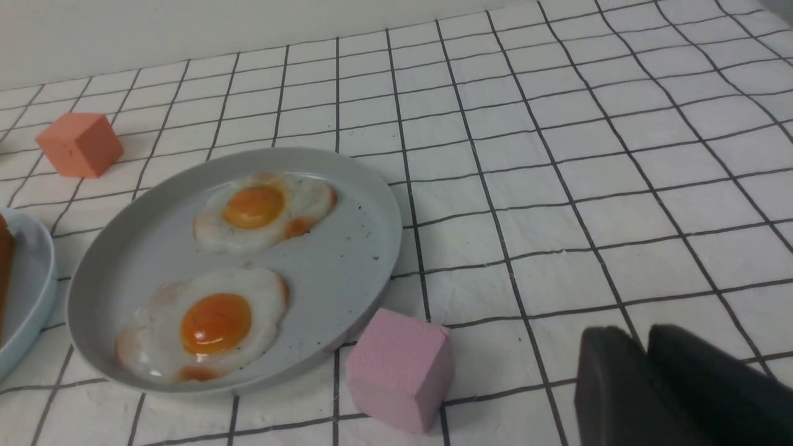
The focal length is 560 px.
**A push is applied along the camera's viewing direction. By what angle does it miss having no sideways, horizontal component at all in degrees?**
about 48 deg

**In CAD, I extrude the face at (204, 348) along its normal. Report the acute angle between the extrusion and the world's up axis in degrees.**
about 25 deg

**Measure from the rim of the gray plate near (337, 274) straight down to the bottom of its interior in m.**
about 0.017 meters

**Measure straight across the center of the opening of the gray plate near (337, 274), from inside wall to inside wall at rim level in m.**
about 0.175 meters

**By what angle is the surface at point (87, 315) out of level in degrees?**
about 49 deg

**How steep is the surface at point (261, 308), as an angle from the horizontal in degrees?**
about 9 deg

